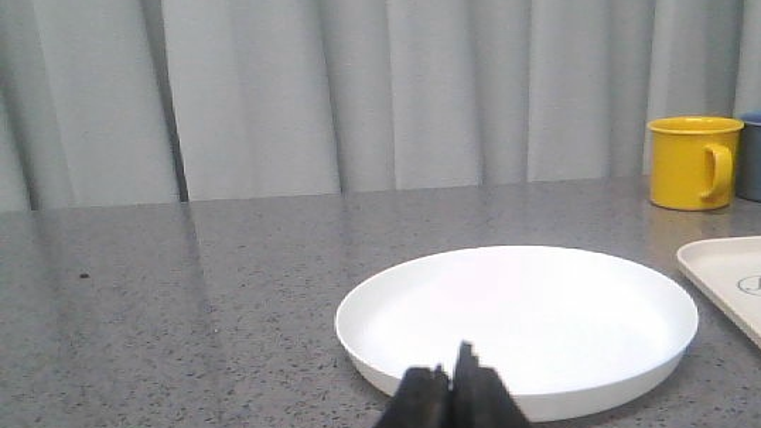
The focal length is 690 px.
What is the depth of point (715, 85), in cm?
69.8
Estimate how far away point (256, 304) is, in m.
0.438
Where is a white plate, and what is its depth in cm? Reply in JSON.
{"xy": [516, 319], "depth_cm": 39.2}
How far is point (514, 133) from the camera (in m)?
0.705
